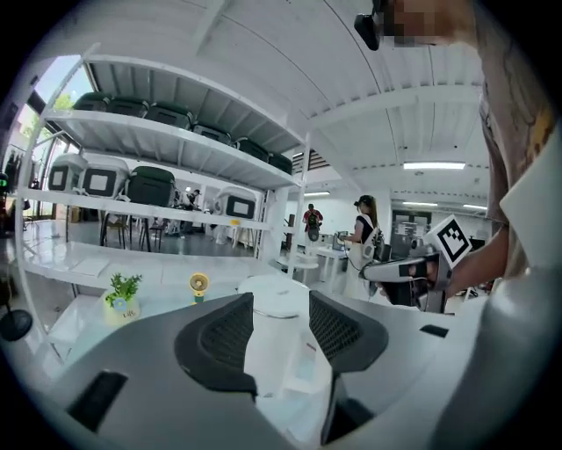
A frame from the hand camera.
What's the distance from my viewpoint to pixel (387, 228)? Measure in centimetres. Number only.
357
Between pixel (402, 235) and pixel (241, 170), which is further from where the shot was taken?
pixel (402, 235)
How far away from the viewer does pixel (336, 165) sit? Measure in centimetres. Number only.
285
